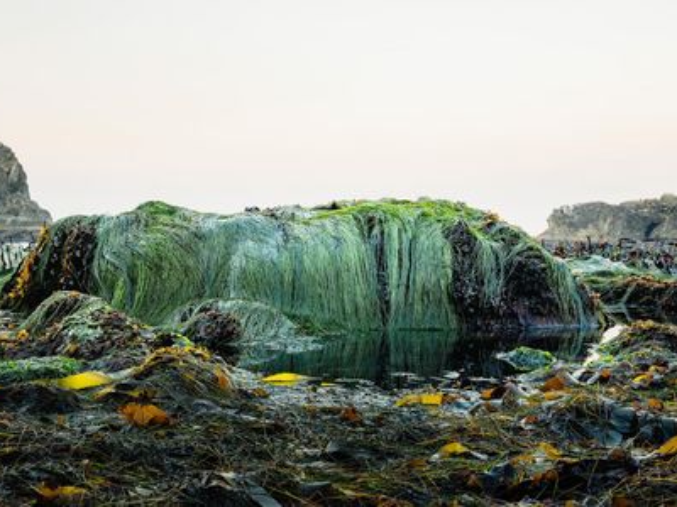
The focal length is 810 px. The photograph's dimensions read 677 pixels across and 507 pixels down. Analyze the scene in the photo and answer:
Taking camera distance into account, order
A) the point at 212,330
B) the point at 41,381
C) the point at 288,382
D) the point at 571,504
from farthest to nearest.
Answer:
the point at 212,330 → the point at 288,382 → the point at 41,381 → the point at 571,504

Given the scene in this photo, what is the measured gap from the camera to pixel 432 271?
8.35 m

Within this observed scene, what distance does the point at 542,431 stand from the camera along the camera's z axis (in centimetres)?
319

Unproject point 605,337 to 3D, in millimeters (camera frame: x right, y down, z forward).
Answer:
(2426, 764, 7515)

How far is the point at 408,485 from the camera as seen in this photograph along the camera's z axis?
2.33 m

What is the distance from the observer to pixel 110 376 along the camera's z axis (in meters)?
3.93

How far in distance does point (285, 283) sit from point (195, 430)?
4.99 meters

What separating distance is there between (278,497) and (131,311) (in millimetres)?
5706

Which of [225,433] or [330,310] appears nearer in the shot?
[225,433]

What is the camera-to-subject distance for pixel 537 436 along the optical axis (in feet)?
10.2

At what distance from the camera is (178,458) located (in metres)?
2.54

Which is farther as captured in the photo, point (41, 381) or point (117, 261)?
point (117, 261)

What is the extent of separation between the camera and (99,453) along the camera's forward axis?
98.0 inches

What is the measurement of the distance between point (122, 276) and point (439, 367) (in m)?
3.81

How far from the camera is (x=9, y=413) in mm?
3060

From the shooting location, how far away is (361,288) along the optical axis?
8150 millimetres

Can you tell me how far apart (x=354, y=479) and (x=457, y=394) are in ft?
6.34

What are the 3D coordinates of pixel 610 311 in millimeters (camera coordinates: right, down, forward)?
(3697, 797, 11242)

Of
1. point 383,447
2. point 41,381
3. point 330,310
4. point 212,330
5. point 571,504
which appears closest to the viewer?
point 571,504

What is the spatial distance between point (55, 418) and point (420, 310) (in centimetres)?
548

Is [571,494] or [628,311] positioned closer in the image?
[571,494]

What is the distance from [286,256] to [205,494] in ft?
19.9

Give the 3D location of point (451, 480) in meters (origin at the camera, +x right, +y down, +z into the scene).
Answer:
(0.33, 0.68, 2.42)
